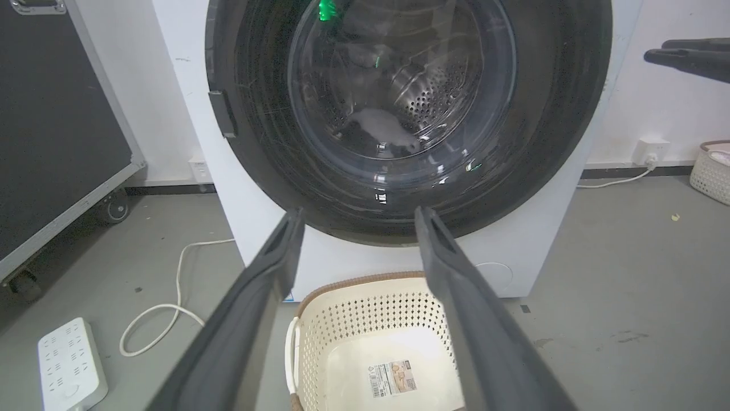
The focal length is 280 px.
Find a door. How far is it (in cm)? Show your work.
Location: (570, 114)
Edges: (218, 123), (588, 123)
Size in the image = 588 − 218 = 370 px
Actual size ≈ 48.1 cm
Distance = focal length × actual size / size in the image = 280 × 48.1 / 370 = 36.4 cm
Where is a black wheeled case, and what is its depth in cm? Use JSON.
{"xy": [56, 114], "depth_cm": 73.4}
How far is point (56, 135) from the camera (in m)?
0.735
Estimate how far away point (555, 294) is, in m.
0.647
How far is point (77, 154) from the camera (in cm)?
79.8
